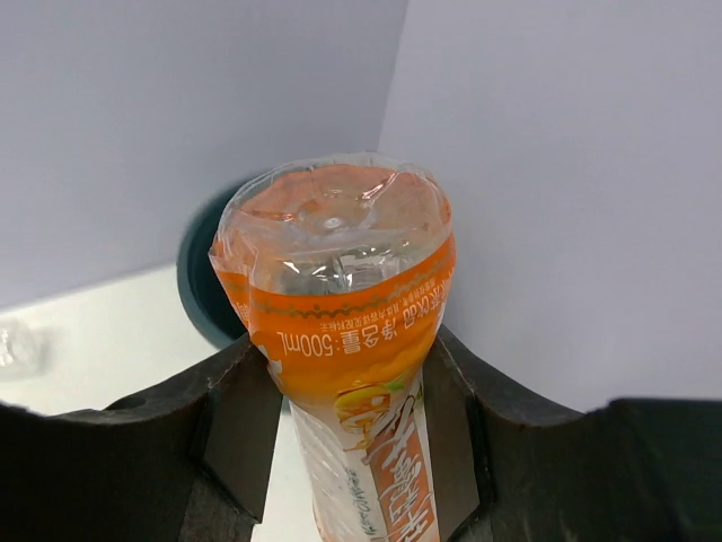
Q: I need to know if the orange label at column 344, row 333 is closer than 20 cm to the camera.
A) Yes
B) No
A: A)
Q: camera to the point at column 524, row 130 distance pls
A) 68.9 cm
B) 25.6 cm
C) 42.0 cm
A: C)
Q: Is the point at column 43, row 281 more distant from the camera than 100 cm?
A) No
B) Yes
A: A)
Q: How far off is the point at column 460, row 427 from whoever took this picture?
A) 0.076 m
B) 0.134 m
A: A)
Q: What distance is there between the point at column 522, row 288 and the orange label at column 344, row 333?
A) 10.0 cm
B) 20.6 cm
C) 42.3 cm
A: C)
